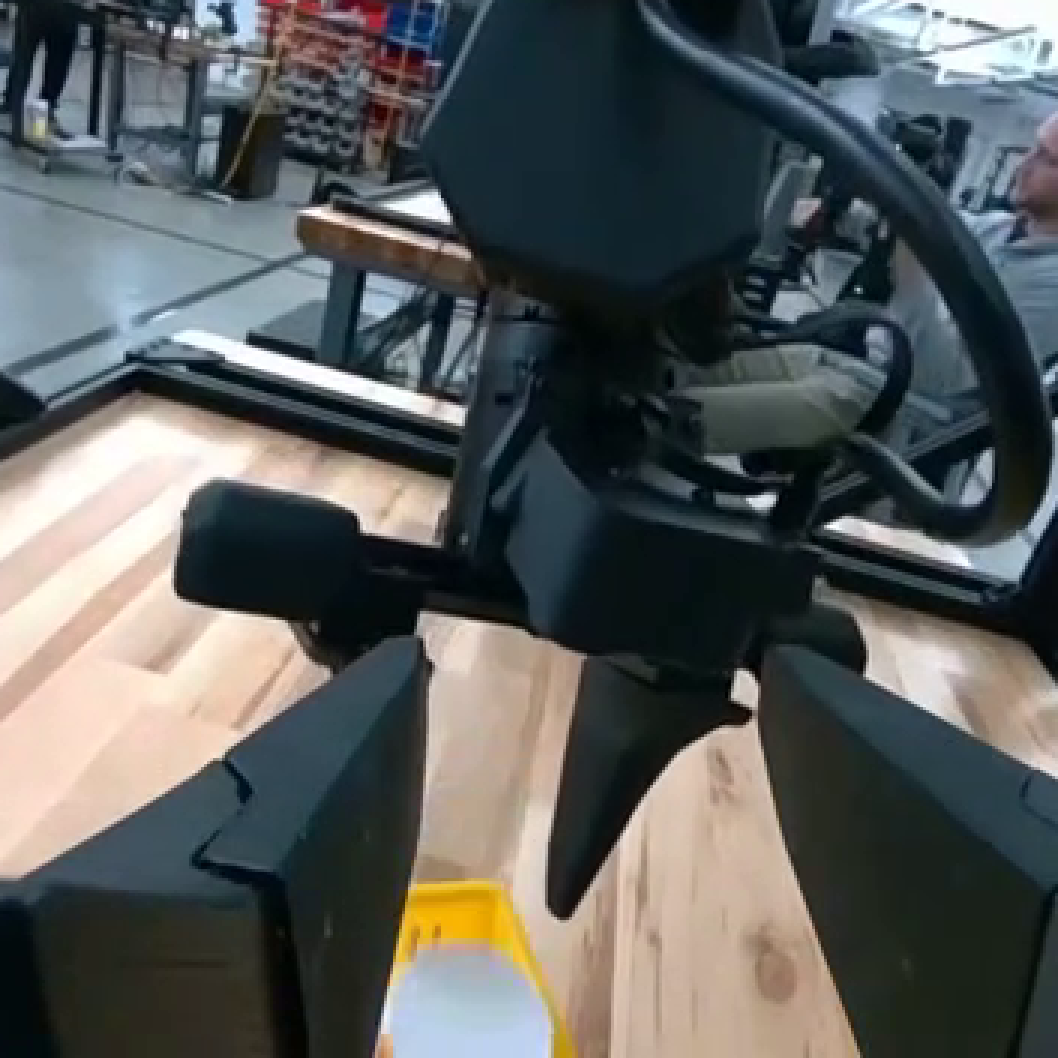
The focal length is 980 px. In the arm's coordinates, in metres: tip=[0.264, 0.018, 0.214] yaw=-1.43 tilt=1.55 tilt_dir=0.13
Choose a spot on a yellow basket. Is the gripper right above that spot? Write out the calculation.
Yellow basket: pixel (457, 909)
Going straight down, the gripper lands: below the picture
Gap right in the picture ~ 0.010 m
Gap up in the picture ~ 0.151 m
Picture right, in the arm's axes = (cos(yaw), sin(yaw)) = (cos(-1.43), sin(-1.43)) = (0.140, -0.990)
Picture up, in the arm's axes = (-sin(yaw), cos(yaw)) = (0.990, 0.140)
Move = gap right * picture right + gap up * picture up = 0.010 * (0.140, -0.990) + 0.151 * (0.990, 0.140) = (0.151, 0.011) m
Goal = tip + move = (0.264, 0.018) + (0.151, 0.011) = (0.415, 0.029) m
Distance to move = sqrt(0.151**2 + 0.011**2) = 0.151 m
Lined up (within 0.02 m)? 0.151 >= 0.02, so no
